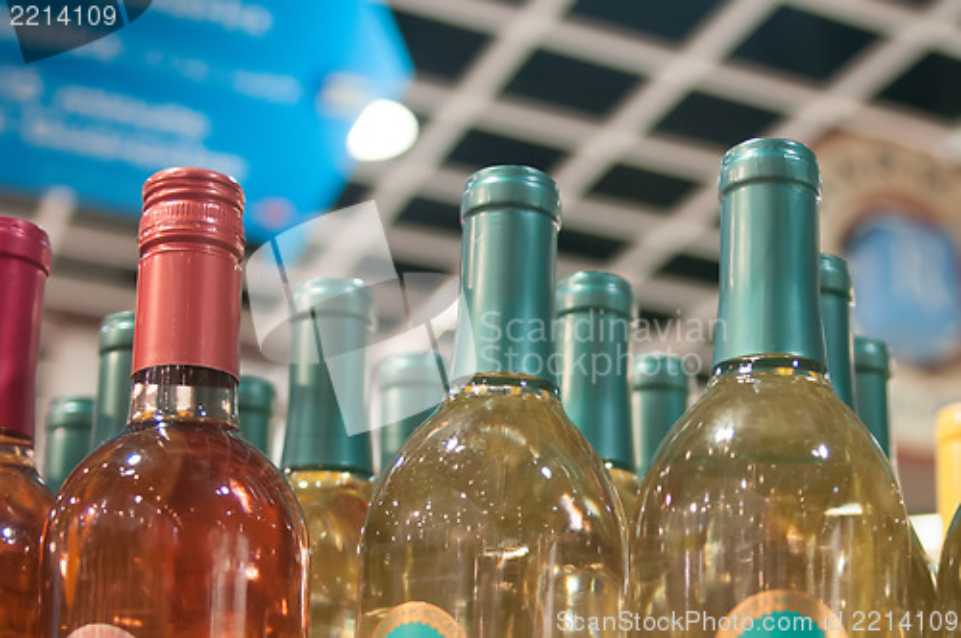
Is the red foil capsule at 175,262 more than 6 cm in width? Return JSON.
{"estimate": false}

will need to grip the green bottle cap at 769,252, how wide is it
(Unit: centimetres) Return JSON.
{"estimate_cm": 2.9}

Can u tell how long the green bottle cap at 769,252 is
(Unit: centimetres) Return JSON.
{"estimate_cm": 6.3}

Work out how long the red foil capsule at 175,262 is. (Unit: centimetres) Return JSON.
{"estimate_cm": 5.7}

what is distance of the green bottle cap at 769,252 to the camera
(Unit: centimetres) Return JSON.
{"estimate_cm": 58.9}

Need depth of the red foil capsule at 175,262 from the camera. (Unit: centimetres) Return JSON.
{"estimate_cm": 58.7}

